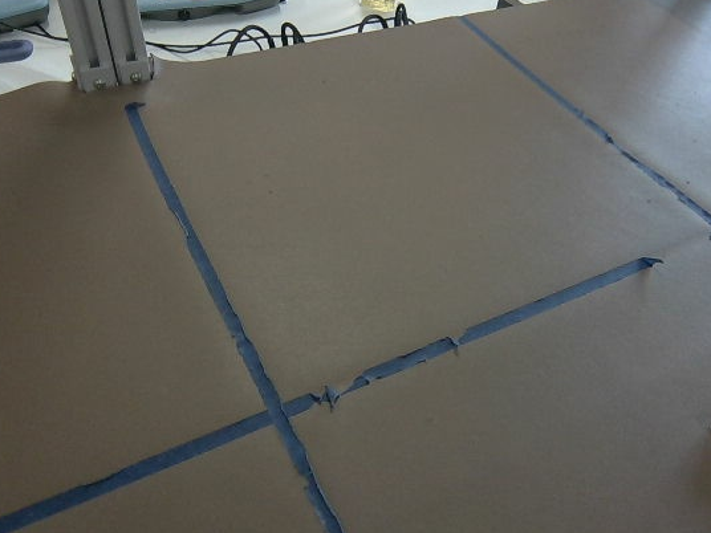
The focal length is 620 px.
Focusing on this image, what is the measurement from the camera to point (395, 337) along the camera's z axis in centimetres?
40.8

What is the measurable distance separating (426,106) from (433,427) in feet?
1.13

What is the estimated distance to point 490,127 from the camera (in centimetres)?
58.2

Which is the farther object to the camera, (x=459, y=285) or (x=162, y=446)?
(x=459, y=285)

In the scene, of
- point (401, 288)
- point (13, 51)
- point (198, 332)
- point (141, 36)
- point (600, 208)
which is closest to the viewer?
point (198, 332)

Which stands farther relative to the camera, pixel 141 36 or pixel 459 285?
pixel 141 36

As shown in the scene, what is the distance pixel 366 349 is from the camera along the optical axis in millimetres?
400

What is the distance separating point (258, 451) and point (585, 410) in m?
0.20

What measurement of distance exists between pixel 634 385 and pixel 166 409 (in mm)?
292

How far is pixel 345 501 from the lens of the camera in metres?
0.33

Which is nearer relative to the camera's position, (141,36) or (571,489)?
(571,489)

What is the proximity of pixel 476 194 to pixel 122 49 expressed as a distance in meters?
0.34

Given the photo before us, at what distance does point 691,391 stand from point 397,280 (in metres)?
0.20

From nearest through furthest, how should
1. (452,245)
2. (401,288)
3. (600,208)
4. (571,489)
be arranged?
(571,489)
(401,288)
(452,245)
(600,208)

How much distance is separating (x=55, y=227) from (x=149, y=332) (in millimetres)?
126

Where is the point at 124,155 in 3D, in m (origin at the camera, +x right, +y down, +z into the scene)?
(-0.192, -0.092, 0.515)

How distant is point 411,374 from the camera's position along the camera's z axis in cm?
38.9

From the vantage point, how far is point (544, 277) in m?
0.46

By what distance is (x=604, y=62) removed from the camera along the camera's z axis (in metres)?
0.69

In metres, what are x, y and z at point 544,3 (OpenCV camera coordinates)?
(0.242, -0.337, 0.784)

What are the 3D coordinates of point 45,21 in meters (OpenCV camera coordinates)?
(-0.422, -0.334, 0.843)

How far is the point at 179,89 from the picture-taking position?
58.8 cm

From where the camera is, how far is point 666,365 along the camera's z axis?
40.7 cm
